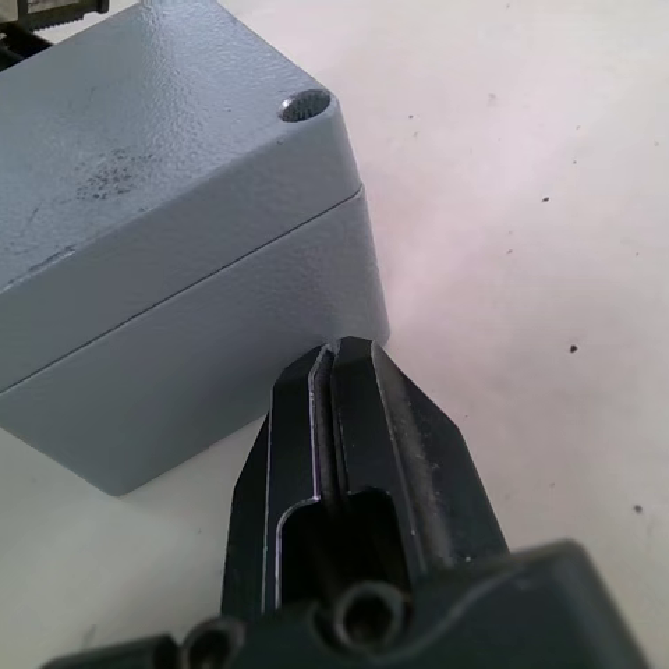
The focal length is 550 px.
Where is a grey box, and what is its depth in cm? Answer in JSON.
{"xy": [138, 233], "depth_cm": 7.1}
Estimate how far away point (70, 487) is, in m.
0.110
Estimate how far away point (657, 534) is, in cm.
9.0
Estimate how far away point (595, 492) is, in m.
0.094
